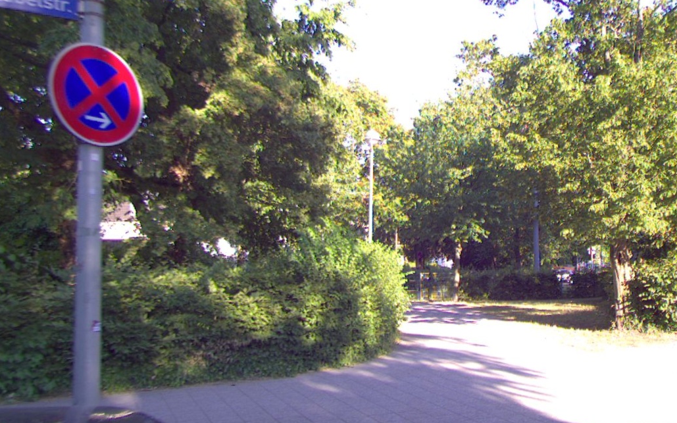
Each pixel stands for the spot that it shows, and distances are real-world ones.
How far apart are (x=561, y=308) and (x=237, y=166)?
12584 millimetres

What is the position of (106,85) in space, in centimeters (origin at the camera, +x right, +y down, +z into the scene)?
(-140, -73, 429)

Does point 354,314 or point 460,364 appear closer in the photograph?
point 460,364

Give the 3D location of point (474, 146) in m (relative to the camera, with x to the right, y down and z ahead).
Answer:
(5.61, -2.58, 26.45)

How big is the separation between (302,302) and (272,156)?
4029mm

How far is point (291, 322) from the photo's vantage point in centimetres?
967

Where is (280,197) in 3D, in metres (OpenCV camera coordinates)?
(-1.00, -0.24, 11.95)

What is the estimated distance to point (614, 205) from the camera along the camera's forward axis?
11007 millimetres

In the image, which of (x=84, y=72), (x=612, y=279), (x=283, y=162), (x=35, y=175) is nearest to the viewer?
(x=84, y=72)

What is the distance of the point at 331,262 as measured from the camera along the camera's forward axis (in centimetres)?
1036

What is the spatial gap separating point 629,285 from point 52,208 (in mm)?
10998

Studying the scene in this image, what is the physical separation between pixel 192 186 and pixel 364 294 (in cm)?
343

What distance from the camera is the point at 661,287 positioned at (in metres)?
12.7

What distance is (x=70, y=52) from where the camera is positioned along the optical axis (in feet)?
13.5

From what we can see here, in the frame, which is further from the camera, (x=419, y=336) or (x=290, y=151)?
(x=419, y=336)

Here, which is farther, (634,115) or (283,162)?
(283,162)

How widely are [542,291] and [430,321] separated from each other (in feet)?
51.5

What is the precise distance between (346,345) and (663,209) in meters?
6.98

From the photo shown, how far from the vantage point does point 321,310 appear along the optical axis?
9960 millimetres

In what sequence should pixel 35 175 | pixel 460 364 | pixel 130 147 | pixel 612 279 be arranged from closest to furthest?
1. pixel 460 364
2. pixel 130 147
3. pixel 35 175
4. pixel 612 279

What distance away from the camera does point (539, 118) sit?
13.8 m

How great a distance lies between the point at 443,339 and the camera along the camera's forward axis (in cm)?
1272

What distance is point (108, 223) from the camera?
1285 cm
